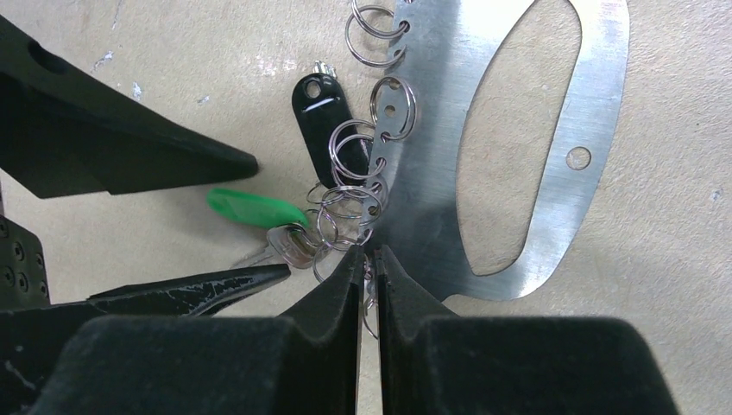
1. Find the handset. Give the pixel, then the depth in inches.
I can't see the handset here.
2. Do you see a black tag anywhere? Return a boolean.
True
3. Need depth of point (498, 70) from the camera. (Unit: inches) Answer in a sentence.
The depth at point (498, 70) is 5.2 inches.
